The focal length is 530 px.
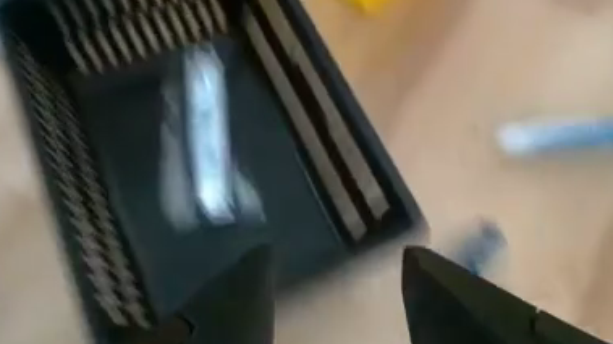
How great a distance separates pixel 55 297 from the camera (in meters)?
0.206

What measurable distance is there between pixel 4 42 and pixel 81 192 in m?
0.062

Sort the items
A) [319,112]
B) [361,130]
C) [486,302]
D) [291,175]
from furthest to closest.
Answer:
[291,175] → [319,112] → [361,130] → [486,302]

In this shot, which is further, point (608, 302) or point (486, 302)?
point (608, 302)

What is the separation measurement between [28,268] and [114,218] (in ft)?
0.131

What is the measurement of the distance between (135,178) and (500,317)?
186mm

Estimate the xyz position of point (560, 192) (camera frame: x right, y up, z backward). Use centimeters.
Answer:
(12.0, -1.0, -25.0)

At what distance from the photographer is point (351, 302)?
218 millimetres

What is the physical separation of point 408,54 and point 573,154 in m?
0.095

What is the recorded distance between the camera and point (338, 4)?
0.281 m

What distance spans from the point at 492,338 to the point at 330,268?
0.150 meters

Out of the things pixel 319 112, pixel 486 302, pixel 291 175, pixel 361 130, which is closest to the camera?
pixel 486 302

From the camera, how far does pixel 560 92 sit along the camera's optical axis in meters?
0.273

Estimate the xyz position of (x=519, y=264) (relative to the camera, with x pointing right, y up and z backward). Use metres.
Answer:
(0.094, -0.041, -0.233)

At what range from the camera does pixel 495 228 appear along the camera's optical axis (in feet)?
0.783

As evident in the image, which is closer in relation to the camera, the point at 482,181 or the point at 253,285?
the point at 253,285

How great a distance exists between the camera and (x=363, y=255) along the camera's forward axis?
0.628ft

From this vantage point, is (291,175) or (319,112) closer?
(319,112)

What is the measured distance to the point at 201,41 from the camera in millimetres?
256

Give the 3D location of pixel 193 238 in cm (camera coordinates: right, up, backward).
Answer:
(-4.8, -2.8, -21.9)

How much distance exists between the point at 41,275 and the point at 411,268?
17.0 cm

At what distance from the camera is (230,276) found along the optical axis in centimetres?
8.9

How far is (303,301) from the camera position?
8.50 inches
